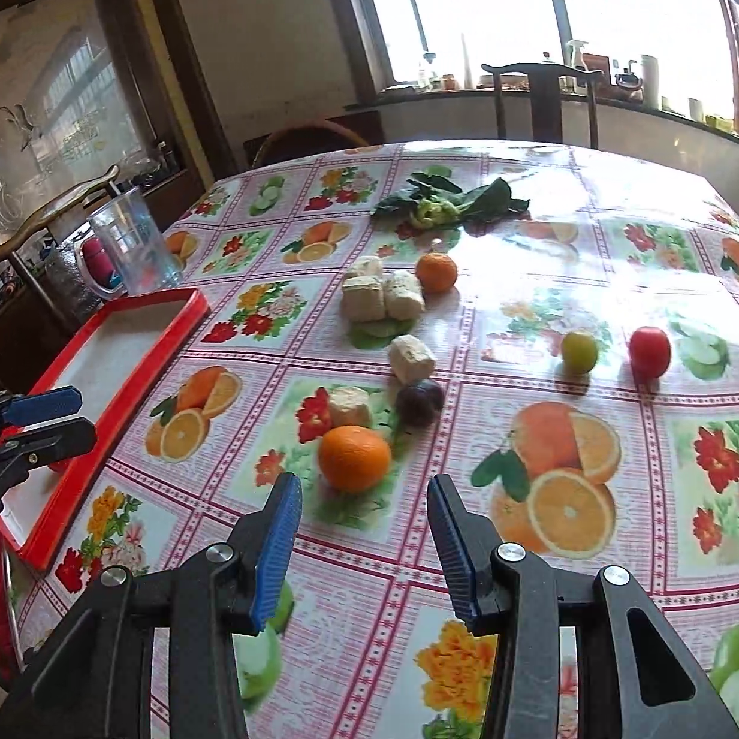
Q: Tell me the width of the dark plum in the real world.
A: 1.1 inches
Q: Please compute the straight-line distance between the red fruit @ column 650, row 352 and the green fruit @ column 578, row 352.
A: 2.0 inches
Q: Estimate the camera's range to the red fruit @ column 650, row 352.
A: 6.8 inches
